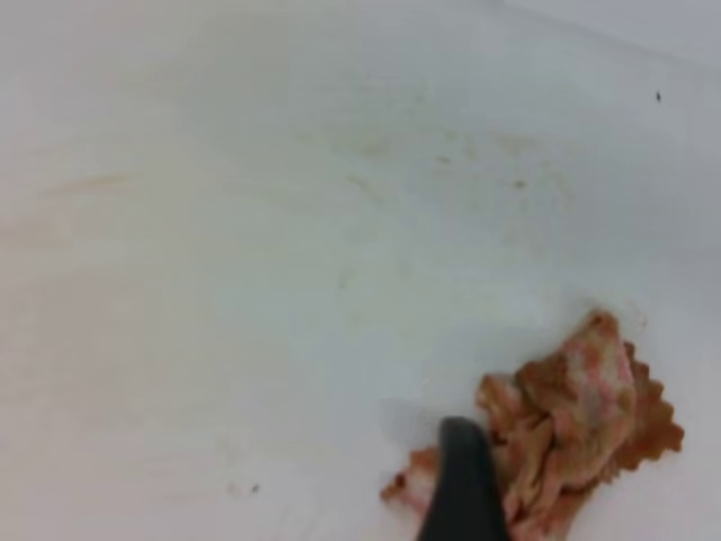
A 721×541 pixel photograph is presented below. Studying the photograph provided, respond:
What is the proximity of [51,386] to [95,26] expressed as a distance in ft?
0.722

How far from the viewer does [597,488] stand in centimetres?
30.9

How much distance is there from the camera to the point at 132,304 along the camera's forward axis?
34.6 centimetres

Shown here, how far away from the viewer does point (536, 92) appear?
0.391 meters

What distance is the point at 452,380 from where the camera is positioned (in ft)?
1.082

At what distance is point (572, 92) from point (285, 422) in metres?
0.243

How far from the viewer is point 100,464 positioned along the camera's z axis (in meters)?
0.317

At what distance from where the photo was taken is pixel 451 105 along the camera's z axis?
0.389m

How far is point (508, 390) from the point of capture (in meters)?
0.311

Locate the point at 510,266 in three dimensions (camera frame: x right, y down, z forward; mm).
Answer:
(83, -12, 352)

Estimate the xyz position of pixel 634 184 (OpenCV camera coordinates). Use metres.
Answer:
(0.153, -0.057, 0.368)

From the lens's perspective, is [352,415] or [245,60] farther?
[245,60]

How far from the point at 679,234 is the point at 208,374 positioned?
24.9 cm

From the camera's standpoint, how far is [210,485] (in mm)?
313

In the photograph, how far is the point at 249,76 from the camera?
0.398 m

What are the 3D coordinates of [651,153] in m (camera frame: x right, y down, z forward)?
(0.164, -0.074, 0.375)

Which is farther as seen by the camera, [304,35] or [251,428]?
[304,35]

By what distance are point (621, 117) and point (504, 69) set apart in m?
0.071

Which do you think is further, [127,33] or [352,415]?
[127,33]

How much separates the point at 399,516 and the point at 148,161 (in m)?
0.228

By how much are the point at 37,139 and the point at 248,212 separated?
0.419 feet
